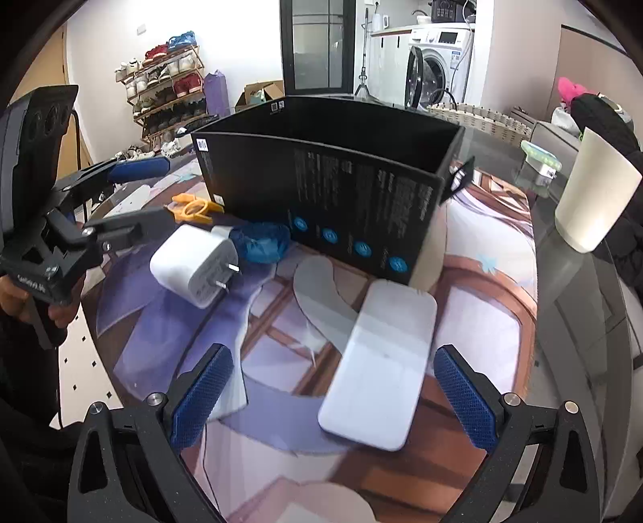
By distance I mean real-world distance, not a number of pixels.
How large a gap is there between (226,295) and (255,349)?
41 millimetres

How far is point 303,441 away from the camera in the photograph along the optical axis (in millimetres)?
90

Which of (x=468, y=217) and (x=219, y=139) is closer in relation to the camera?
(x=219, y=139)

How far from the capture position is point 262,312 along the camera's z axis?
131mm

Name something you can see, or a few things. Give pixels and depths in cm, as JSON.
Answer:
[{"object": "charger", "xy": [192, 264], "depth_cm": 11.7}, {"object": "white flat power bank", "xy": [381, 366], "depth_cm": 10.8}]

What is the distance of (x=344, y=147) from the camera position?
0.212m

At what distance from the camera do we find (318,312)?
0.131 metres

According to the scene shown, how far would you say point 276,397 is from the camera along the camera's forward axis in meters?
0.103

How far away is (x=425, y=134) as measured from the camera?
16.4 cm

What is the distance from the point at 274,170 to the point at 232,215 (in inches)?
3.01

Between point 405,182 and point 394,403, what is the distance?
95 millimetres

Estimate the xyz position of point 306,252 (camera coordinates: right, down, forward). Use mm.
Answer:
(-17, -17, 158)

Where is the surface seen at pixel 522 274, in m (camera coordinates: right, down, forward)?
(0.145, -0.004, 0.148)

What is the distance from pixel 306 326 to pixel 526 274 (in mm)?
168

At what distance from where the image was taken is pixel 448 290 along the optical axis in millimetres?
139

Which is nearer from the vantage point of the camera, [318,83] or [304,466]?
[304,466]

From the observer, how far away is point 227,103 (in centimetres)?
147.1

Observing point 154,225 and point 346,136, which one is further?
point 346,136
